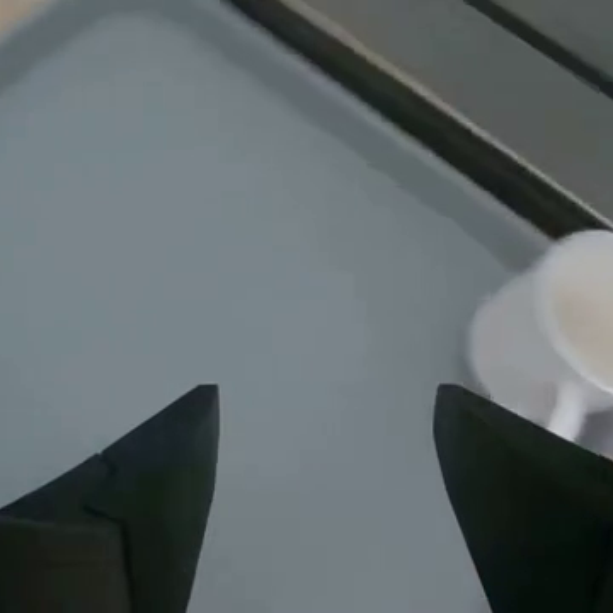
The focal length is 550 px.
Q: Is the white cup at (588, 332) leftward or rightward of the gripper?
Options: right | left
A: right
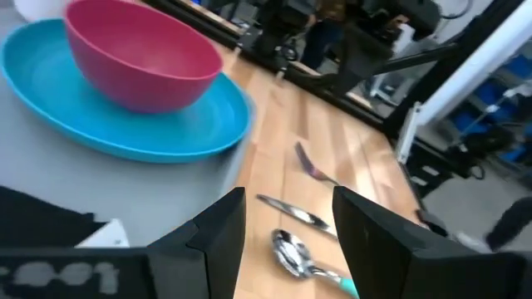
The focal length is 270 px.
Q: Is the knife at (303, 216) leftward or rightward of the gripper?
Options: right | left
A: right
